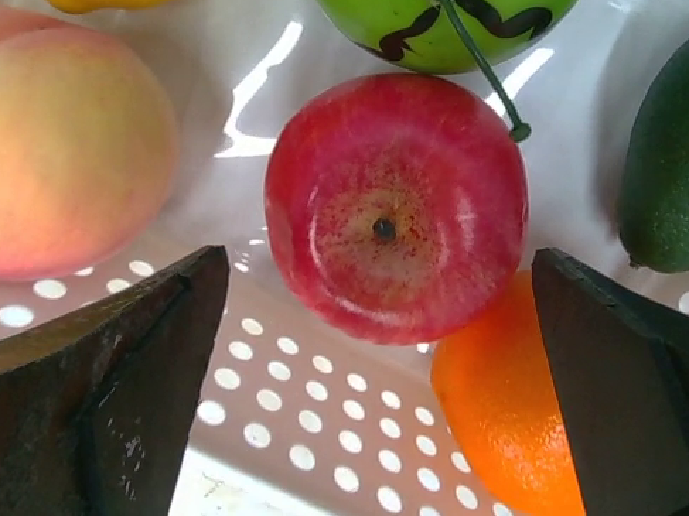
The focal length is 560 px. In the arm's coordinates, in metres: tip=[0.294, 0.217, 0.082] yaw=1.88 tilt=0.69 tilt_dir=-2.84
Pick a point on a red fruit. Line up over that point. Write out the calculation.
Red fruit: pixel (396, 180)
Going straight down, the gripper lands at: (380, 256)
Error right in the image ≈ 0.004 m
Error up in the image ≈ 0.022 m
Image right, in the arm's axes = (cos(yaw), sin(yaw)) = (cos(1.88), sin(1.88)) = (-0.304, 0.953)
Image up, in the arm's axes = (-sin(yaw), cos(yaw)) = (-0.953, -0.304)
Move = error right · image right + error up · image up = 0.004 · (-0.304, 0.953) + 0.022 · (-0.953, -0.304) = (-0.022, -0.003) m
New position = tip + move = (0.294, 0.217) + (-0.022, -0.003) = (0.272, 0.214) m
Length of the move = √((-0.022)² + (-0.003)²) = 0.022 m
Lined up before the move (within 0.02 m)? 0.022 ≥ 0.02, so no
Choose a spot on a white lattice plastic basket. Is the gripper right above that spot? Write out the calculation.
White lattice plastic basket: pixel (324, 416)
Going straight down, the gripper lands at: (380, 256)
Error right in the image ≈ -0.018 m
Error up in the image ≈ -0.063 m
Image right, in the arm's axes = (cos(yaw), sin(yaw)) = (cos(1.88), sin(1.88)) = (-0.304, 0.953)
Image up, in the arm's axes = (-sin(yaw), cos(yaw)) = (-0.953, -0.304)
Move = error right · image right + error up · image up = -0.018 · (-0.304, 0.953) + (-0.063) · (-0.953, -0.304) = (0.066, 0.002) m
New position = tip + move = (0.294, 0.217) + (0.066, 0.002) = (0.360, 0.219) m
Length of the move = √(0.066² + 0.002²) = 0.066 m
Lined up (within 0.02 m)? 0.066 ≥ 0.02, so no
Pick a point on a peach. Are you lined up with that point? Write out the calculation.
Peach: pixel (60, 126)
Going straight down, the gripper lands at: (380, 256)
Error right in the image ≈ -0.080 m
Error up in the image ≈ 0.034 m
Image right, in the arm's axes = (cos(yaw), sin(yaw)) = (cos(1.88), sin(1.88)) = (-0.304, 0.953)
Image up, in the arm's axes = (-sin(yaw), cos(yaw)) = (-0.953, -0.304)
Move = error right · image right + error up · image up = -0.080 · (-0.304, 0.953) + 0.034 · (-0.953, -0.304) = (-0.008, -0.087) m
New position = tip + move = (0.294, 0.217) + (-0.008, -0.087) = (0.286, 0.130) m
Length of the move = √((-0.008)² + (-0.087)²) = 0.087 m
Lined up (within 0.02 m)? 0.087 ≥ 0.02, so no
